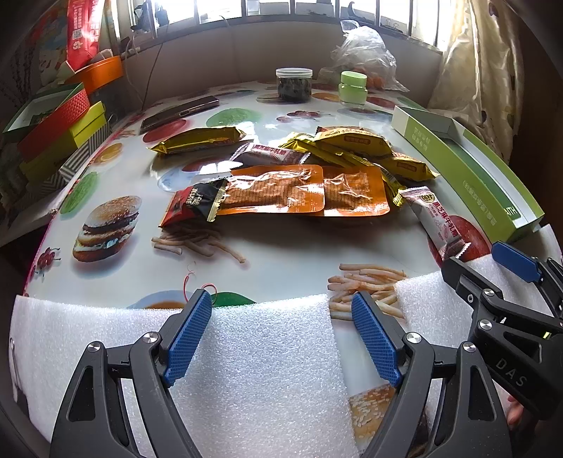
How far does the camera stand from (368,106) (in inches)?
13.53

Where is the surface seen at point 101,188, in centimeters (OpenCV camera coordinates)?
(-23.7, -6.4, 21.0)

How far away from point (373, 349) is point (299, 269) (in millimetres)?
70

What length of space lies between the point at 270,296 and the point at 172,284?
0.220ft

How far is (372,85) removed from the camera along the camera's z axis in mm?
446

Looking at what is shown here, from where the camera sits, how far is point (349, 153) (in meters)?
0.177

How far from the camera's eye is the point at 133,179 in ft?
0.697

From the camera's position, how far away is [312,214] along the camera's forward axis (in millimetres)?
150

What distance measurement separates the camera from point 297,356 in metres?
0.100

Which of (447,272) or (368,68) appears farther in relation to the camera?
(368,68)

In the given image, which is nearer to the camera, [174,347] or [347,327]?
[174,347]

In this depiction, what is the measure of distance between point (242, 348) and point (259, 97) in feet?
1.424

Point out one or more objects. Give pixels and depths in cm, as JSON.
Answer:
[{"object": "red-black packet", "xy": [190, 204], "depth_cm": 14.6}, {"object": "phone", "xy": [179, 113], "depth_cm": 32.9}, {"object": "white nougat packet", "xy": [435, 222], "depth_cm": 13.6}]

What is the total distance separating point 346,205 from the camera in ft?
0.503

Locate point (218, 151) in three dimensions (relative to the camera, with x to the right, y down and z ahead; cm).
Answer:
(-7.2, -10.0, 23.2)

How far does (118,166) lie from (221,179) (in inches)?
8.59

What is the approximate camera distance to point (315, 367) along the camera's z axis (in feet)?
0.313

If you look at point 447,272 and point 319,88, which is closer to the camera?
point 447,272
